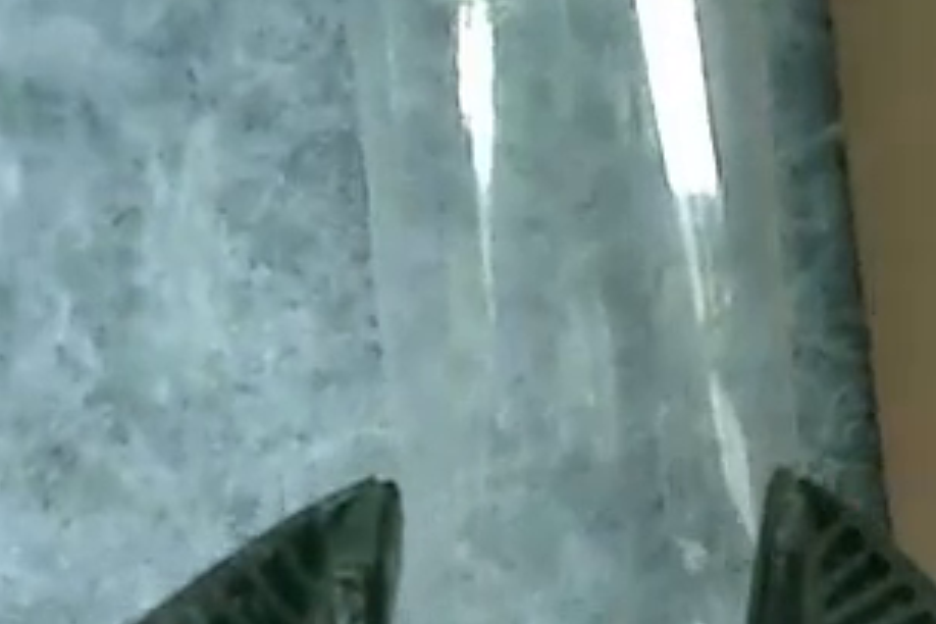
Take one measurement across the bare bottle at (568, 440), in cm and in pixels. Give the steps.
Real size ≈ 5.0 cm
Endpoints: (394, 451), (797, 426)
Apparent size = √((797 - 394)² + (451 - 426)²) = 404 px
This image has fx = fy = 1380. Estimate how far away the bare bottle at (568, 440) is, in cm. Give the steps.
Distance = focal length × real size / apparent size = 1380 × 5.0 / 404 = 17.1 cm
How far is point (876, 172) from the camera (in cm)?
16.3
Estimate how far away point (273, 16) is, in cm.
15.7
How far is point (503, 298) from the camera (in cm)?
16.2
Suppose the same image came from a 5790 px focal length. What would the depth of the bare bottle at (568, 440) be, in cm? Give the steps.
Distance = focal length × real size / apparent size = 5790 × 5.0 / 404 = 71.7 cm
